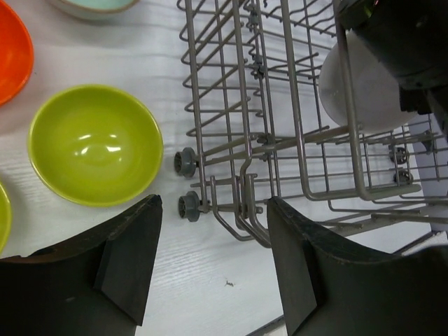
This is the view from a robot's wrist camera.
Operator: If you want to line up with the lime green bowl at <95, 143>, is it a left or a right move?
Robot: Pretty sure it's left.
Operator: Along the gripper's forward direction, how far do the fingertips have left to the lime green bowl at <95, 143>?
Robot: The lime green bowl at <95, 143> is 115mm ahead.
